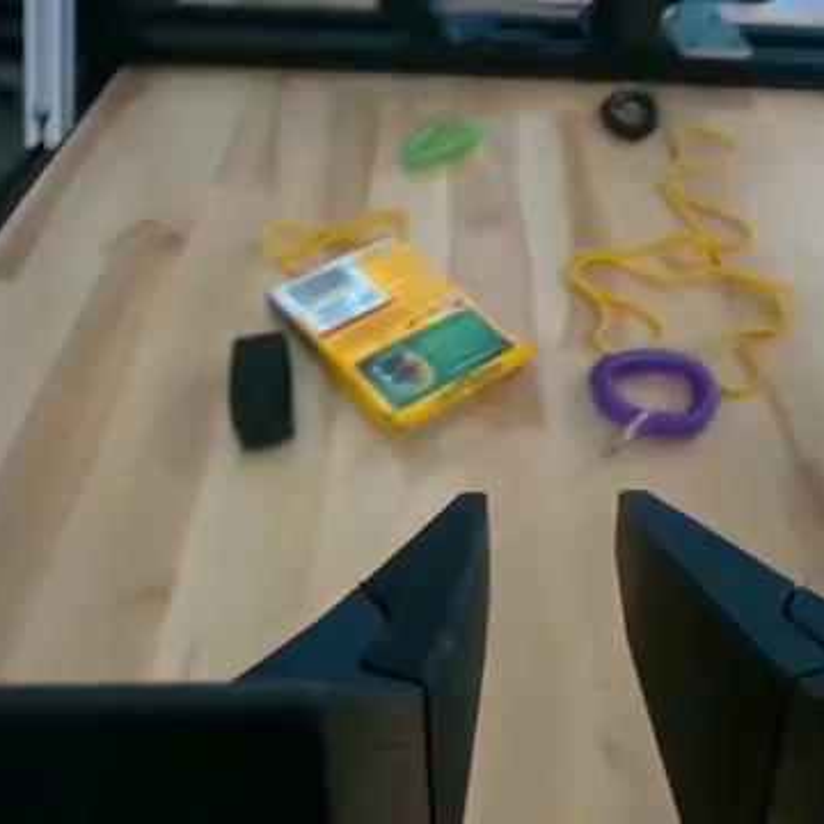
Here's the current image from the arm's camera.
Query: The purple coil: how wide? Say it as you would aloud.
Result: five centimetres
